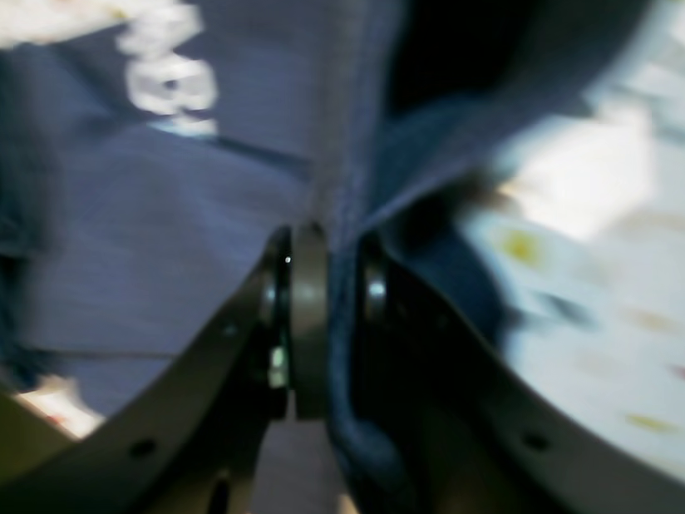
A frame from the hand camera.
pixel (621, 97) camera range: 13.6 cm.
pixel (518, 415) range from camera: 6.0 cm.
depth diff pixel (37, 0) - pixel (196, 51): 5.5 cm.
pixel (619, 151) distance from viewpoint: 13.7 cm.
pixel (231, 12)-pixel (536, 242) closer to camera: Pixel (536, 242).
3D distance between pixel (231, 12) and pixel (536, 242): 14.3 cm.
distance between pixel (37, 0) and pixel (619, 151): 27.5 cm.
